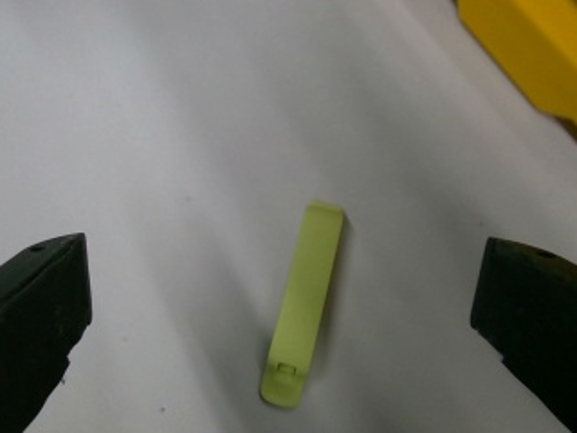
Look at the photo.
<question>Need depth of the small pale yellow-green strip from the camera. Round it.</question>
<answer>12 cm.</answer>
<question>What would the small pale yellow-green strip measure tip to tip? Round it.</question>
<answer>7 cm.</answer>
